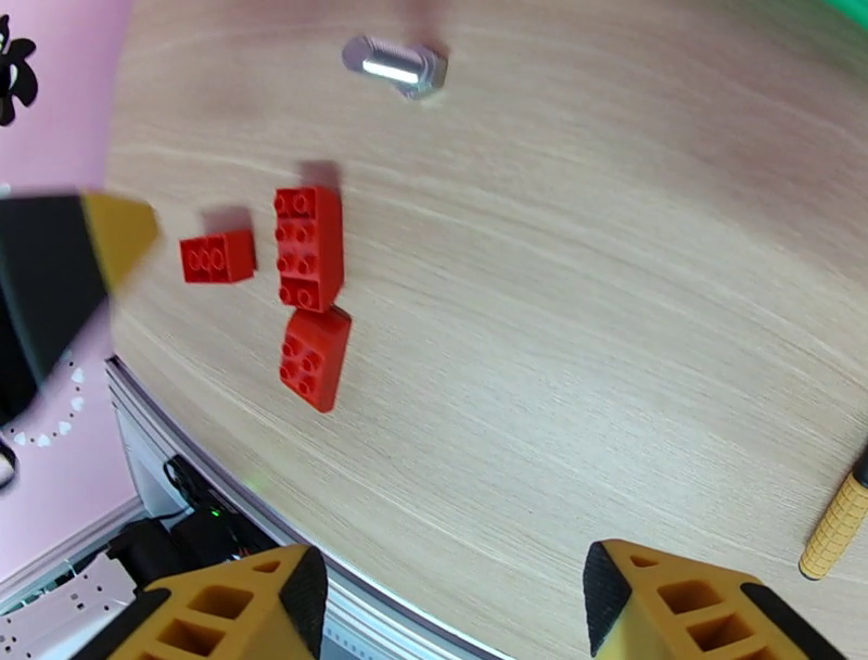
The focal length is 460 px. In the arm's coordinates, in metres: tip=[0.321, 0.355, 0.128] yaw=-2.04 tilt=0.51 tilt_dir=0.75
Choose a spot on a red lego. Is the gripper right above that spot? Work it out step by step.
Red lego: pixel (315, 344)
Where the gripper would land: (584, 379)
Error right in the image ≈ -0.136 m
Error up in the image ≈ 0.001 m
Image right, in the arm's axes = (cos(yaw), sin(yaw)) = (cos(-2.04), sin(-2.04)) = (-0.452, -0.892)
Image up, in the arm's axes = (-sin(yaw), cos(yaw)) = (0.892, -0.452)
Move = error right × image right + error up × image up = -0.136 × (-0.452, -0.892) + 0.001 × (0.892, -0.452) = (0.062, 0.121) m
New position = tip + move = (0.321, 0.355) + (0.062, 0.121) = (0.383, 0.476) m
Distance to move = √(0.062² + 0.121²) = 0.136 m
Lined up (within 0.02 m)? 0.136 ≥ 0.02, so no
